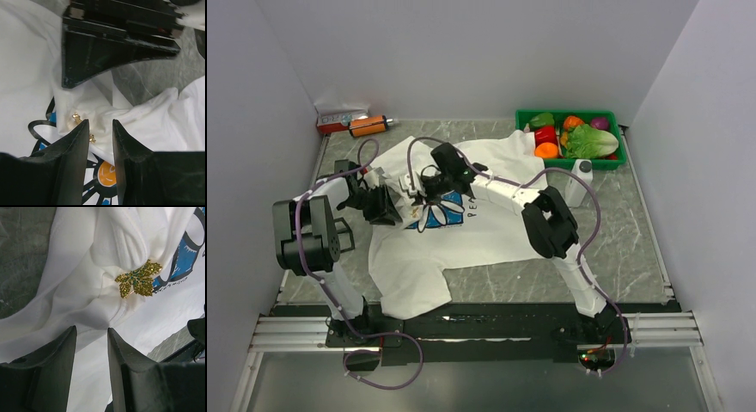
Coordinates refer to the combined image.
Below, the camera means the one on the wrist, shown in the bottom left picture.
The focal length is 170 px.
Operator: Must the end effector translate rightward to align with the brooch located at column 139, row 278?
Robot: Yep.
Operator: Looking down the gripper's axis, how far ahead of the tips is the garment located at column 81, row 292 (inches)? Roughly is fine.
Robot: 1in.
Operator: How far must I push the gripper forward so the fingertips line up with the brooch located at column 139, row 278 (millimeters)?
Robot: 39mm.
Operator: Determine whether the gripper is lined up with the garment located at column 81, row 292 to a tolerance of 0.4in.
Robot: Nope.
